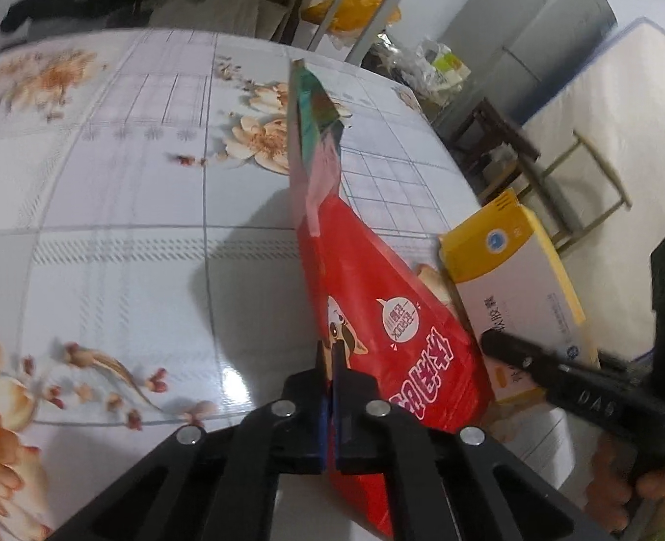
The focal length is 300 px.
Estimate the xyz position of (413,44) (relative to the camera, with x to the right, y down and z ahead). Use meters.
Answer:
(0.564, -1.566, 1.607)

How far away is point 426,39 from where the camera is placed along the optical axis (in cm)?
155.6

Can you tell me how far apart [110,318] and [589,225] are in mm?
1575

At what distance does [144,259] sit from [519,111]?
209.4 centimetres

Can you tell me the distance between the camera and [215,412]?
0.107m

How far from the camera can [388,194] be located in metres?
0.238

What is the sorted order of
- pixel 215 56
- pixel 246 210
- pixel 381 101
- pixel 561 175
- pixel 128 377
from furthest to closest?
pixel 561 175
pixel 381 101
pixel 215 56
pixel 246 210
pixel 128 377

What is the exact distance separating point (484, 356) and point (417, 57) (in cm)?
169.3

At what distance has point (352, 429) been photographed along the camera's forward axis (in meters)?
0.072

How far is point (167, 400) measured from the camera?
100 millimetres

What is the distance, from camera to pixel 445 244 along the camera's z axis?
0.714 ft

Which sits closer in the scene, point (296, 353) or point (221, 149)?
point (296, 353)

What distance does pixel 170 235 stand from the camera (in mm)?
138

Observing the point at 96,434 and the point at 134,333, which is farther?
the point at 134,333

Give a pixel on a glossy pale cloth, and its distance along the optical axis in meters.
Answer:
(99, 239), 0.118 meters

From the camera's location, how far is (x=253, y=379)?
0.122 metres

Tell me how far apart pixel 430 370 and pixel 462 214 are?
0.180 meters

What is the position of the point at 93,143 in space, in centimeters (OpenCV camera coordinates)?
(-16.1, -8.6, 14.1)
